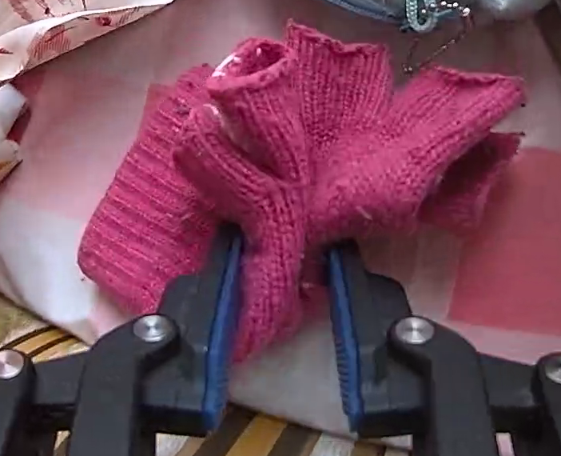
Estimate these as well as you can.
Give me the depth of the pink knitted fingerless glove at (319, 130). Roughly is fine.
approximately 0.11 m
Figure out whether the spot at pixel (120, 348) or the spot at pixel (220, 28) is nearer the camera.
the spot at pixel (120, 348)
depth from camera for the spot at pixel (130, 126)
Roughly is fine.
approximately 0.16 m
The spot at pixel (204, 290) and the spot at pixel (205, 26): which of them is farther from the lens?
the spot at pixel (205, 26)
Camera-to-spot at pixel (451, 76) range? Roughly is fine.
approximately 0.11 m
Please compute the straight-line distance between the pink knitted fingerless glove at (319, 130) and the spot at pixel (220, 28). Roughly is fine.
approximately 0.07 m
